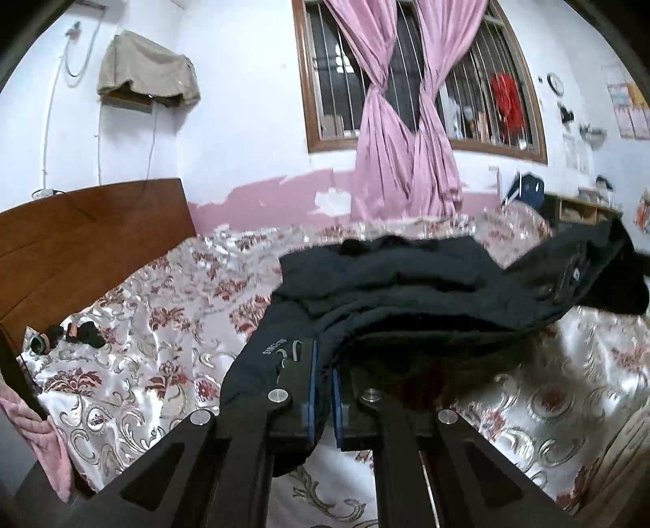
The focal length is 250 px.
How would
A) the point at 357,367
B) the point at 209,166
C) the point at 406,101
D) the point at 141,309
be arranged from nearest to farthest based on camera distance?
the point at 357,367 < the point at 141,309 < the point at 406,101 < the point at 209,166

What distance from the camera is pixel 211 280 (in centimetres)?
88.4

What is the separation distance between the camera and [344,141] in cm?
128.2

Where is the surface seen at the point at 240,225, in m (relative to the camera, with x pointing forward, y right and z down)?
(1.528, -0.519, -0.375)

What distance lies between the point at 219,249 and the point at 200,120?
942 mm

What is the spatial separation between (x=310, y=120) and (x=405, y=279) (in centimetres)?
131.4

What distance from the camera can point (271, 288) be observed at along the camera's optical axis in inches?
19.77

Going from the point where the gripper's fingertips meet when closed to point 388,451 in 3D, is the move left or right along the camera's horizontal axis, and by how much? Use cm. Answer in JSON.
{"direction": "right", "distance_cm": 1.8}

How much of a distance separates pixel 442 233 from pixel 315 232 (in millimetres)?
578

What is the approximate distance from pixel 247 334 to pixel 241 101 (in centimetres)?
152.8

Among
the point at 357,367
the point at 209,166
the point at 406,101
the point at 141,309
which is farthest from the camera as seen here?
the point at 209,166

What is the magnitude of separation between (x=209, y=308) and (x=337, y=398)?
1.758 ft

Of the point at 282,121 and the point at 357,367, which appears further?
the point at 282,121

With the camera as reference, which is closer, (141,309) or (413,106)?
(141,309)

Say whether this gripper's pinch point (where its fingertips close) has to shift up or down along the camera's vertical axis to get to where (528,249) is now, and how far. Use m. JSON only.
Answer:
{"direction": "up", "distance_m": 0.192}

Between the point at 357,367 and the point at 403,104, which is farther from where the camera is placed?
the point at 403,104

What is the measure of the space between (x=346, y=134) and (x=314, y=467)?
157.6 cm

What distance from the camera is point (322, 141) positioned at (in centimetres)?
129.6

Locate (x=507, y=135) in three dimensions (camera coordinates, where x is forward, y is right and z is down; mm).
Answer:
(1133, 1286, -1024)

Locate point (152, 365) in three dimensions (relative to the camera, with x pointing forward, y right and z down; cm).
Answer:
(42.8, -36.0, 17.6)

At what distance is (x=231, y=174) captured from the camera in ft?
4.603

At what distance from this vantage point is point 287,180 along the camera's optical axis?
4.592 ft

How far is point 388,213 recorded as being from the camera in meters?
1.369

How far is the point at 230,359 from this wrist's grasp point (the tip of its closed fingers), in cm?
26.1

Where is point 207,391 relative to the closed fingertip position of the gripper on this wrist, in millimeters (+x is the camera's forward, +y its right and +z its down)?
(145, -144, 103)

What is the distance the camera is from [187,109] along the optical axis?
122.1 centimetres

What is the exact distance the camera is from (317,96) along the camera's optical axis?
121.4 cm
